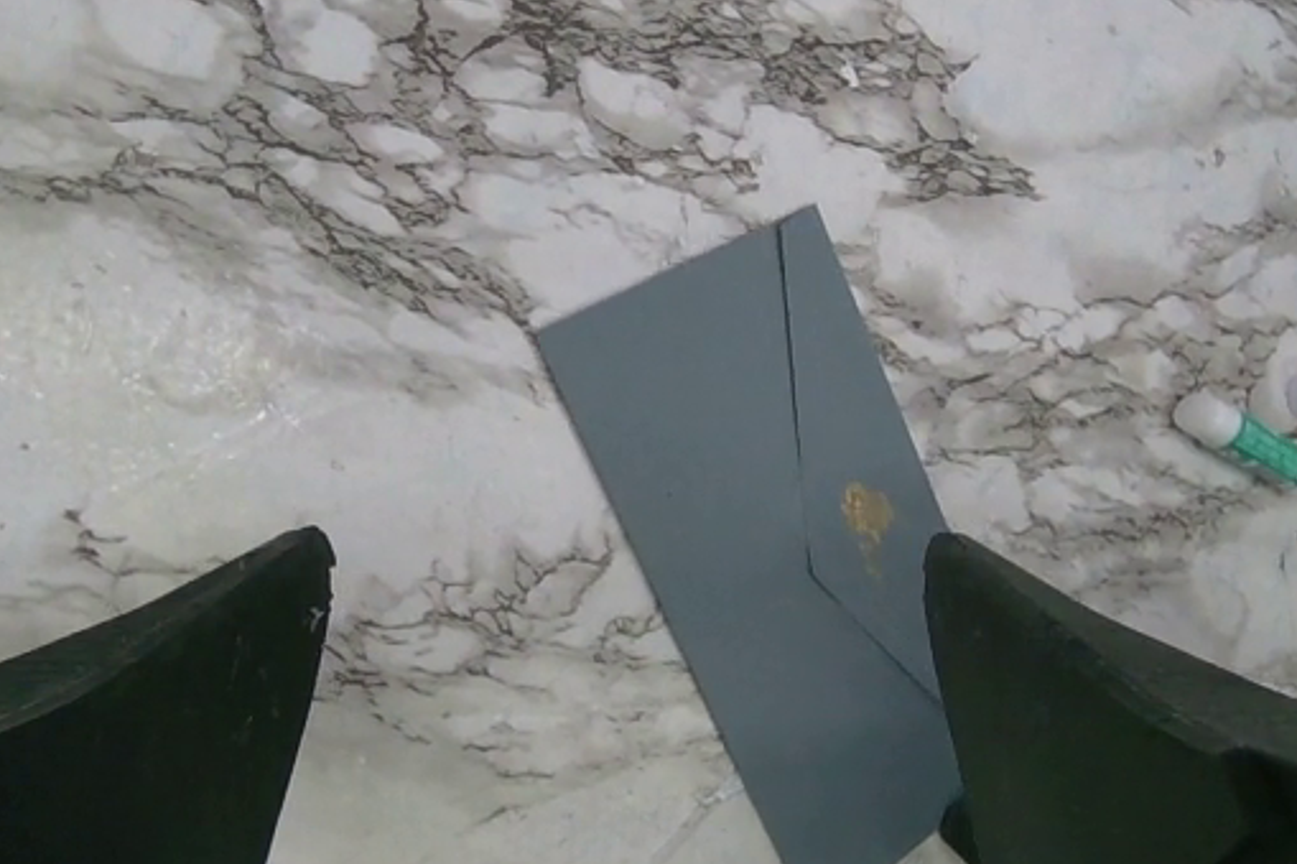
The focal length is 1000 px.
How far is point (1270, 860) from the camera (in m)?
0.066
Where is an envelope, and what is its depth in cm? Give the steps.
Location: (722, 386)
Opposite edges: (673, 267), (927, 835)
Size in pixels = sqrt((927 - 673)**2 + (835 - 267)**2) = 622 px
Actual size ~ 22.0 cm
Distance from the camera = focal length * actual size / size in pixels = 1000 * 22.0 / 622 = 35.4 cm
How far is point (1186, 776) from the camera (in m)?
0.076
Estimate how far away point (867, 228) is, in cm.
35.3
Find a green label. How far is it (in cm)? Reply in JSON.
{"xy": [1260, 449], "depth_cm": 40.3}
